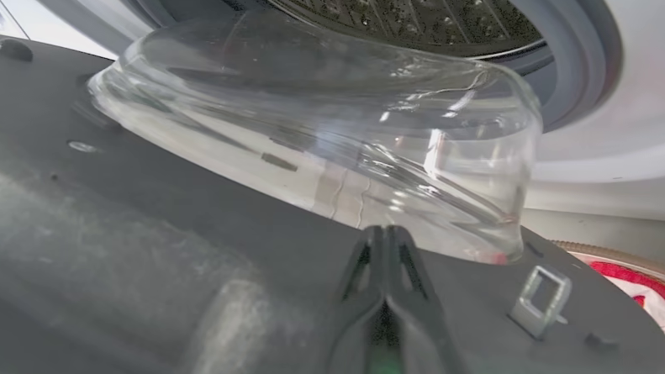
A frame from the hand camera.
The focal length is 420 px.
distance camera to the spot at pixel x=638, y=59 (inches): 7.7
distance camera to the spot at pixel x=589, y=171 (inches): 14.2
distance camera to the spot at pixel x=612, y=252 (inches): 16.3
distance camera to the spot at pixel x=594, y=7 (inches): 6.8
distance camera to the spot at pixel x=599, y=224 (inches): 20.9
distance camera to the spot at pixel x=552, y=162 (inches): 14.9
